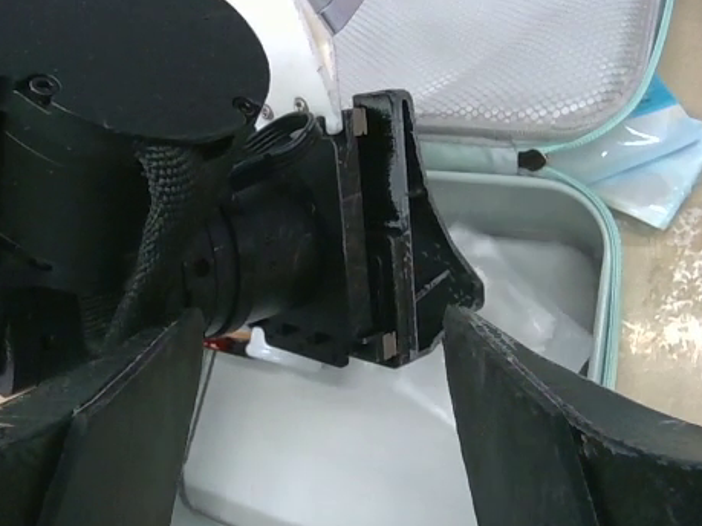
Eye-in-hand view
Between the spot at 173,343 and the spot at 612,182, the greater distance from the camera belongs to the spot at 612,182.
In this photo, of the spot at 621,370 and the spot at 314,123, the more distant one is the spot at 621,370.
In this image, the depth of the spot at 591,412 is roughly 8.3 centimeters.
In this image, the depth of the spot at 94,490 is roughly 8.3 centimeters.
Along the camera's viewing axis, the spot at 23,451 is 6.4 centimeters out.
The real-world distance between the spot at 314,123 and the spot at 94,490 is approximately 13.8 centimeters.
